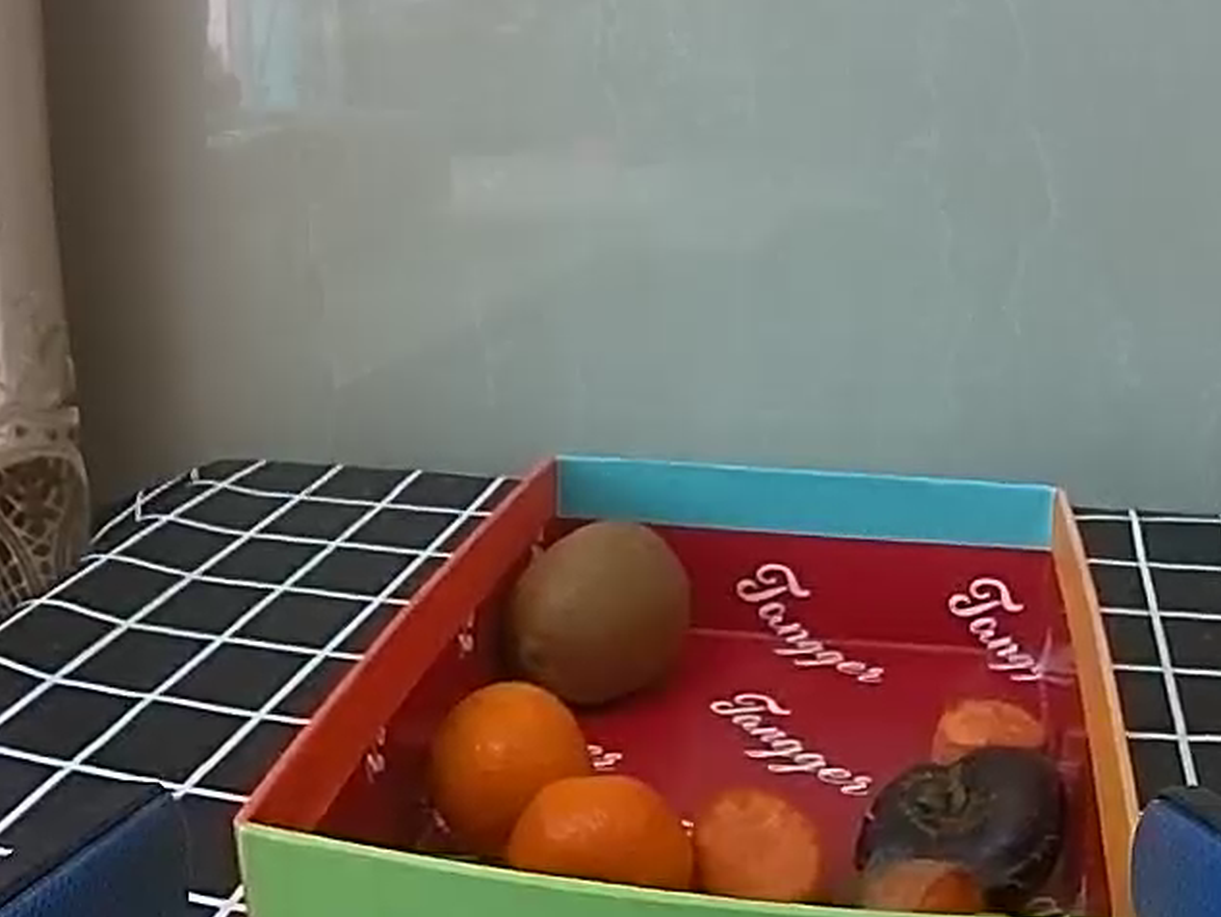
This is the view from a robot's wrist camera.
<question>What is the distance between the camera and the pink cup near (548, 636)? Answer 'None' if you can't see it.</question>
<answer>None</answer>
